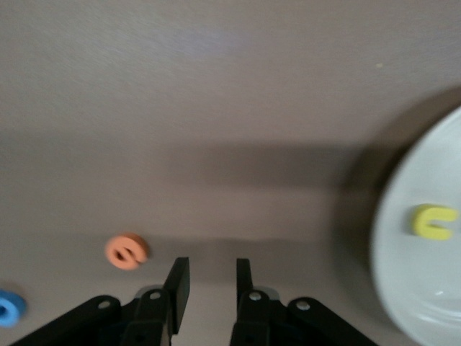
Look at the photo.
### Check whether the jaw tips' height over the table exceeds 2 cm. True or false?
True.

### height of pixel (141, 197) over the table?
Relative to the table, the height of pixel (141, 197) is 0.0 cm.

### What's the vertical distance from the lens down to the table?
The lens's height over the table is 18.7 cm.

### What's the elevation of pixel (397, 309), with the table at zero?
Pixel (397, 309) is 1.9 cm above the table.

